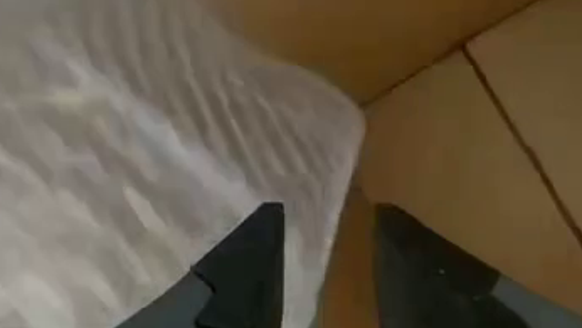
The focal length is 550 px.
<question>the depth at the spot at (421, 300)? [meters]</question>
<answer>Around 0.078 m</answer>
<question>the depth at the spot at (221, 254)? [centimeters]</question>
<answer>Around 8.0 cm</answer>
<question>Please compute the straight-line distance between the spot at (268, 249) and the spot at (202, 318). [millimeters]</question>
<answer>Around 23 mm</answer>
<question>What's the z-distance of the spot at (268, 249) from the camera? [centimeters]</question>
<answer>Around 8.3 cm</answer>
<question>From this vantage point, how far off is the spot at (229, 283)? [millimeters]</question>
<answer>Around 71 mm</answer>
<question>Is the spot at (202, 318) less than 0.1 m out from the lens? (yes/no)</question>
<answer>Yes</answer>
